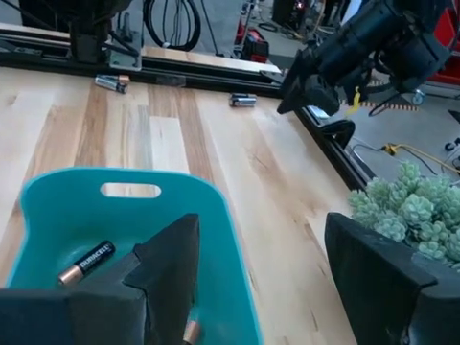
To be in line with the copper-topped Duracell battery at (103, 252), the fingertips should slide 11.8cm left.
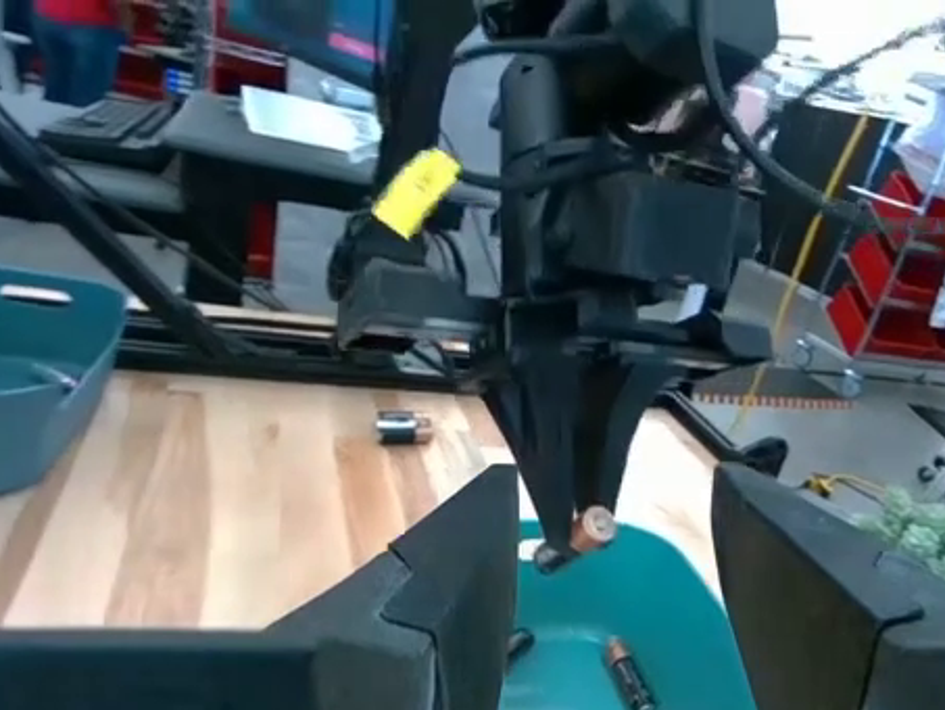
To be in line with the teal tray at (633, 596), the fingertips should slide 4.3cm right.
